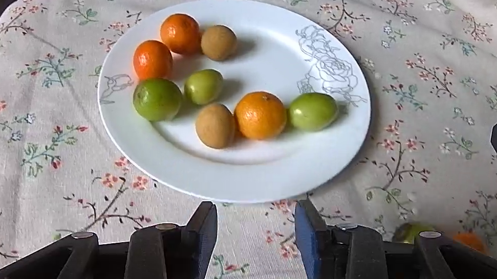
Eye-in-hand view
Could you estimate how far the larger glossy green round fruit seen at <158, 98> is from the camera? Use cm. Answer: approximately 24.5 centimetres
The orange seen at <260, 112>: how wide? Use cm. Answer: approximately 3.4 centimetres
Would a 7 centimetres slot accommodate the larger glossy green round fruit seen at <158, 98> widthwise? Return a boolean. Answer: true
Depth of the cream floral cloth seen at <451, 59> from the viewer? Use cm. Answer: approximately 36.8 centimetres
